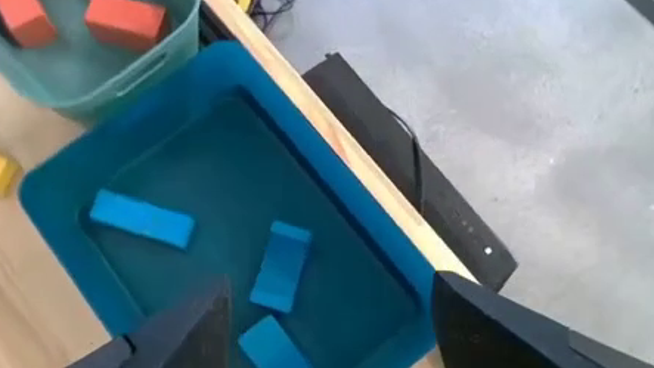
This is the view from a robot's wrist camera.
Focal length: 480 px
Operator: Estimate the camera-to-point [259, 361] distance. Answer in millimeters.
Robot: 331 mm
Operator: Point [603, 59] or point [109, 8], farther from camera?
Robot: point [603, 59]
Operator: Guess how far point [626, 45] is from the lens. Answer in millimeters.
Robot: 1510 mm
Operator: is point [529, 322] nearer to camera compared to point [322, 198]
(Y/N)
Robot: Y
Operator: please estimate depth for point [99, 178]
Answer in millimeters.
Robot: 364 mm
